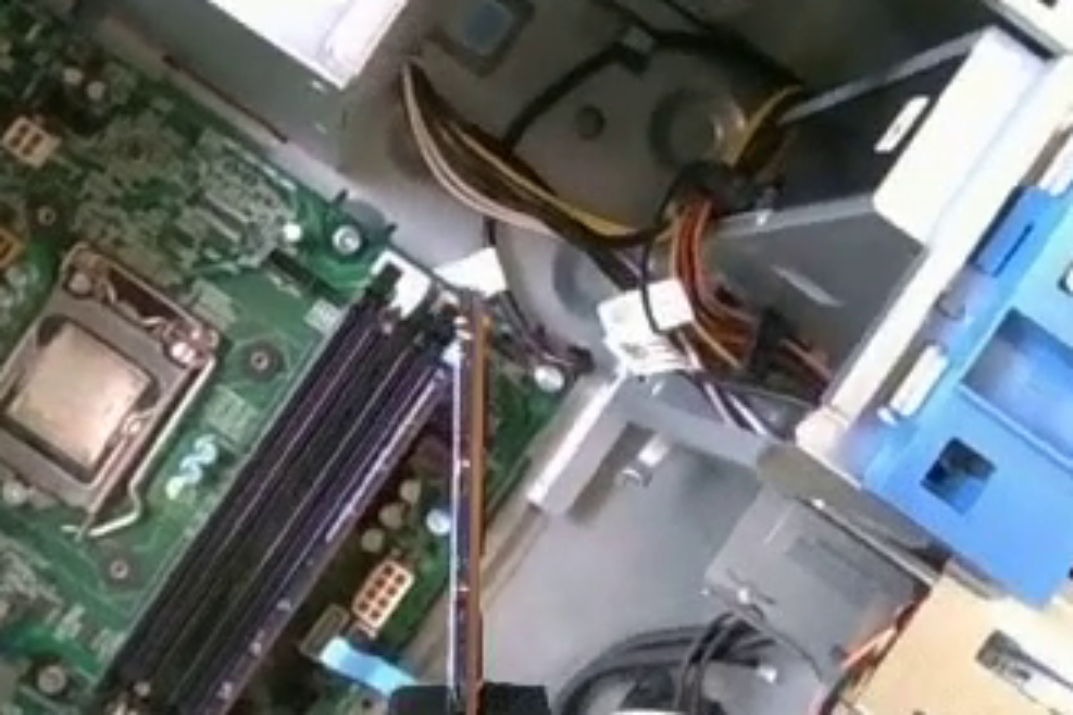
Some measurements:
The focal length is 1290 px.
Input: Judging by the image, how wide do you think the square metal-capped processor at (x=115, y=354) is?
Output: 50 mm
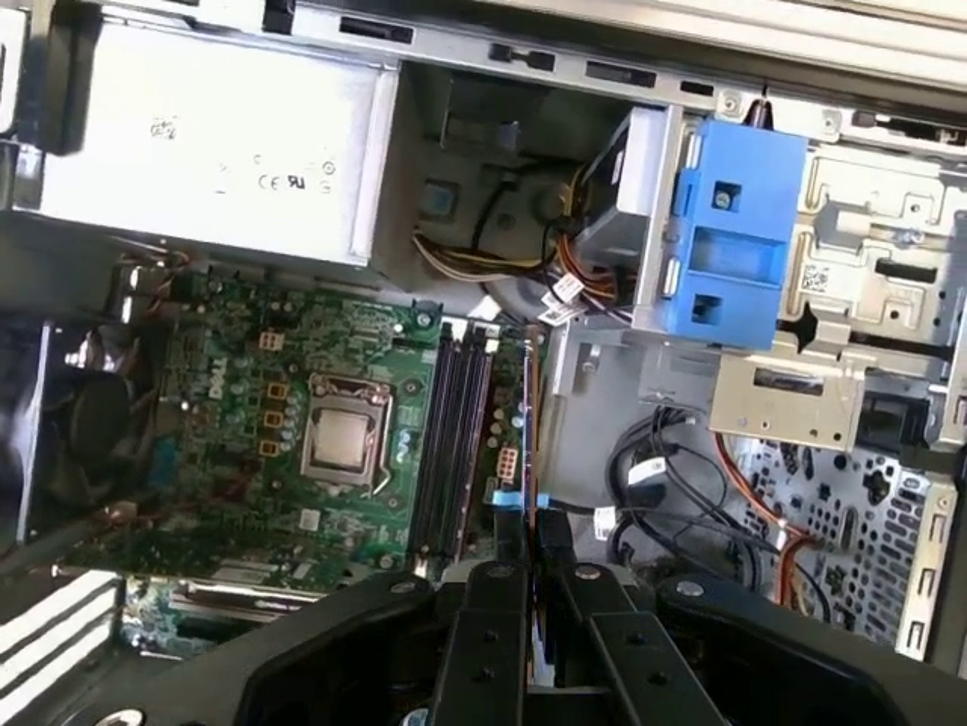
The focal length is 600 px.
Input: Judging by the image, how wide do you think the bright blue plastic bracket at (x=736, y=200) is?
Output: 42 mm
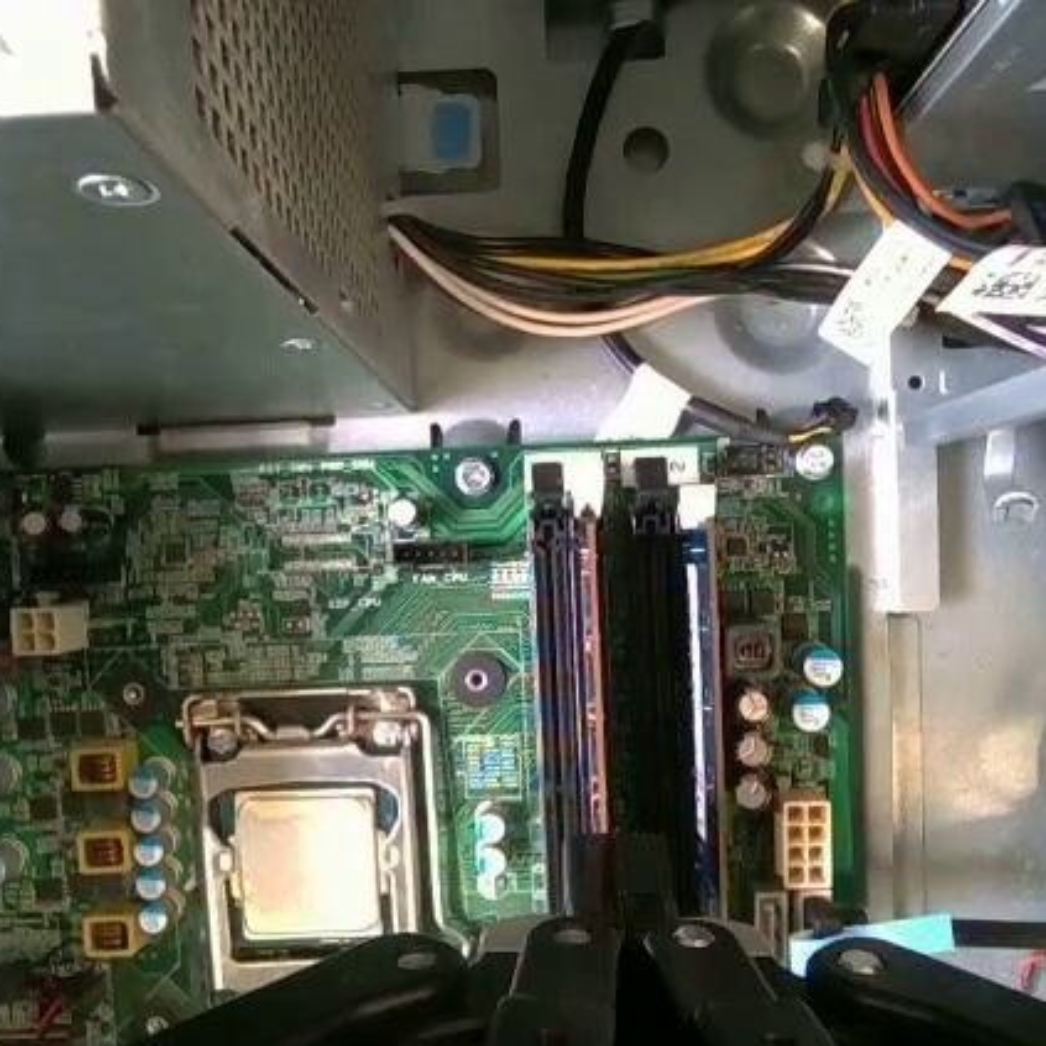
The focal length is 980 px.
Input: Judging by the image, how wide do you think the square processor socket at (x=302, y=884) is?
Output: 31 mm
